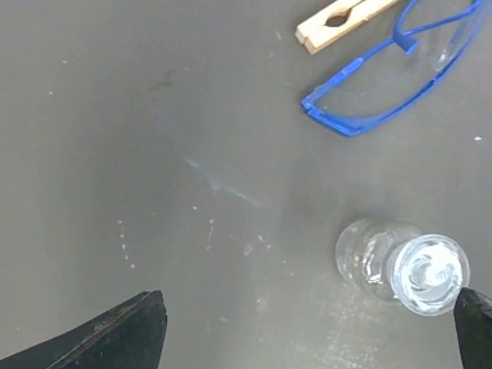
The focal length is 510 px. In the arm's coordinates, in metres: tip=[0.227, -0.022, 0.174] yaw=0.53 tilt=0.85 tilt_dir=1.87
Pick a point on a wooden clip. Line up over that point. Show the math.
Wooden clip: pixel (345, 14)
Going straight down, the gripper lands at: (245, 259)
Gap right in the image ≈ 0.059 m
Gap up in the image ≈ 0.145 m
Image right, in the arm's axes = (cos(yaw), sin(yaw)) = (cos(0.53), sin(0.53)) = (0.863, 0.506)
Image up, in the arm's axes = (-sin(yaw), cos(yaw)) = (-0.506, 0.863)
Move = gap right × image right + gap up × image up = 0.059 × (0.863, 0.506) + 0.145 × (-0.506, 0.863) = (-0.022, 0.155) m
New position = tip + move = (0.227, -0.022) + (-0.022, 0.155) = (0.205, 0.133) m
Distance to move = √((-0.022)² + 0.155²) = 0.157 m
Lined up to begin with (within 0.02 m)? 0.157 ≥ 0.02, so no
